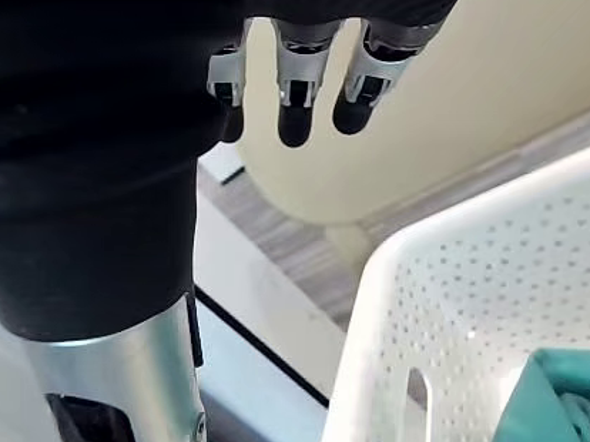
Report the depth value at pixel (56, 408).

approx. 6.5 centimetres

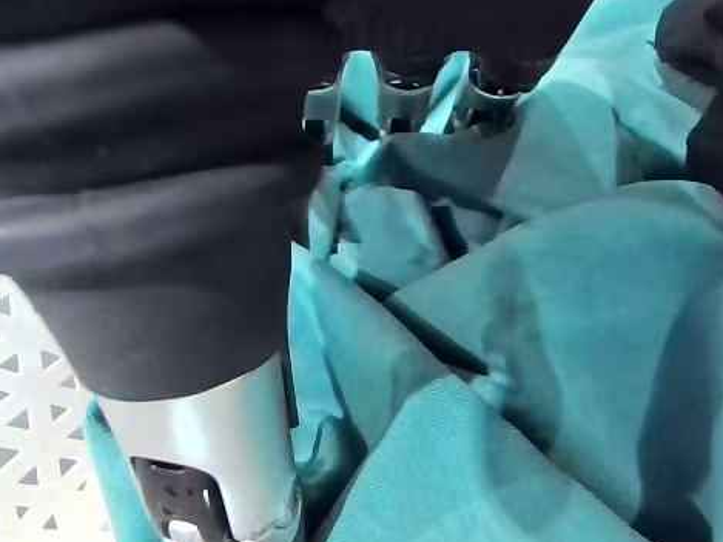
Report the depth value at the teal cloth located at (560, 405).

approx. 9.9 centimetres

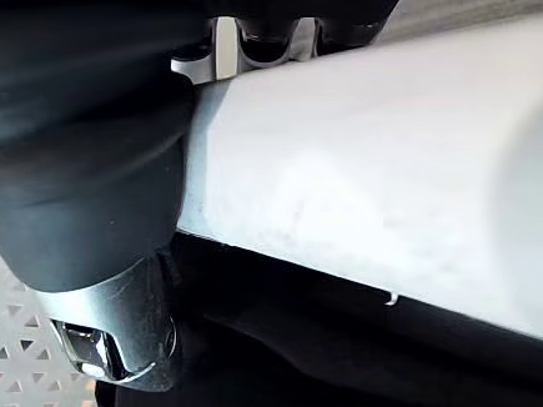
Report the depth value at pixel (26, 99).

approx. 4.3 centimetres

